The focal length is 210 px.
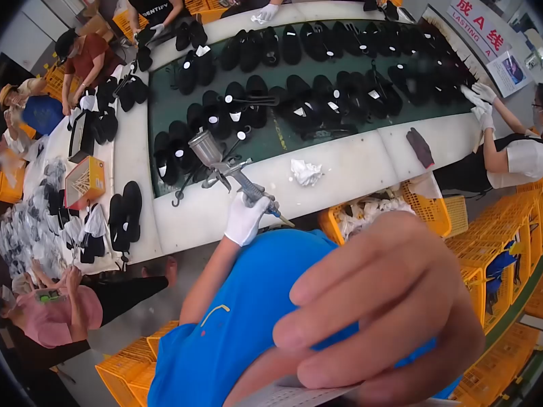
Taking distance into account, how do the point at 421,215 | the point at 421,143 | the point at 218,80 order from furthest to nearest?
1. the point at 421,215
2. the point at 218,80
3. the point at 421,143

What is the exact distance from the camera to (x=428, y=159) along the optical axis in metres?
0.681

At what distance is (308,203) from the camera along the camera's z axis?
0.722 m

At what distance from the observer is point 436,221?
2.817 ft

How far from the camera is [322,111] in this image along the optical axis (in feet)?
2.524

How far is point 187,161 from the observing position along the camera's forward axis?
77.7cm

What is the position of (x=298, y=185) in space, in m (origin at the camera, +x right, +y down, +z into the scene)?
(0.094, -0.064, 0.732)

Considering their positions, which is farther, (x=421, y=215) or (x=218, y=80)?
(x=421, y=215)

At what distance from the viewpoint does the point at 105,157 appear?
77.2cm

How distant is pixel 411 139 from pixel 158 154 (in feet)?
3.530

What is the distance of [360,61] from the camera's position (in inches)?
31.28

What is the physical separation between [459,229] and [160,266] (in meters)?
2.104

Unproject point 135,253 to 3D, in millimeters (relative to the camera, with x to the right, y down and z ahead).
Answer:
(-579, 212, 728)

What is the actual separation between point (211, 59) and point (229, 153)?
1.656ft

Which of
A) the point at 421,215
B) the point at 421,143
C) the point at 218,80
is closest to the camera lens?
the point at 421,143

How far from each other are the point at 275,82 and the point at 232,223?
27.45 inches

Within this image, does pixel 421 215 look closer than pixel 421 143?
No

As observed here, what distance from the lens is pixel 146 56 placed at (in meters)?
0.808

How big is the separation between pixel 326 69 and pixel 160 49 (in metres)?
0.923

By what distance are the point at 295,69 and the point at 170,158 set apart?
69.1 centimetres

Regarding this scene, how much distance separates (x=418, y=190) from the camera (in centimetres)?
93.4

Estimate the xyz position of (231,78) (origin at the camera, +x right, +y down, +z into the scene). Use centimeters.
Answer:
(-18.6, -57.4, 81.7)
